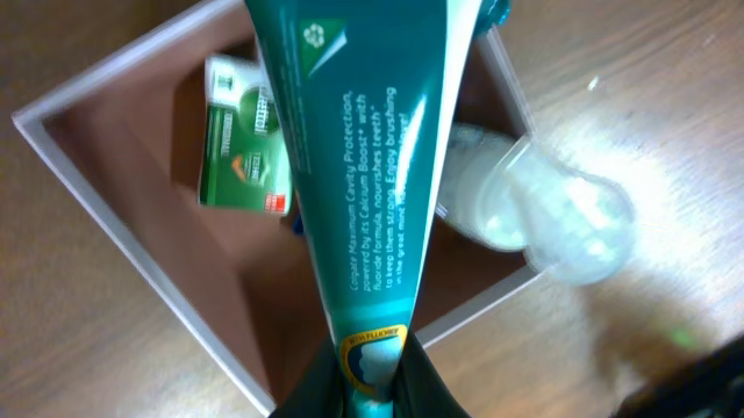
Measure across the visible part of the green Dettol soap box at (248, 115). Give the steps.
Real span ~ 8.5 cm
Edges: (244, 208), (251, 62)
Span in the image = sqrt((251 - 244)**2 + (208 - 62)**2) = 146 px
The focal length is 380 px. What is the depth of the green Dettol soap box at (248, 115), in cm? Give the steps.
Depth = focal length * real span / span in the image = 380 * 8.5 / 146 = 22.1 cm
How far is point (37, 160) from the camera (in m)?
0.236
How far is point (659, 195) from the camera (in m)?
0.313
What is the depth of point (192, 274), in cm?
20.9
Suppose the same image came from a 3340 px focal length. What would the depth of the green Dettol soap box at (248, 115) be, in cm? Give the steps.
Depth = focal length * real span / span in the image = 3340 * 8.5 / 146 = 194.5 cm
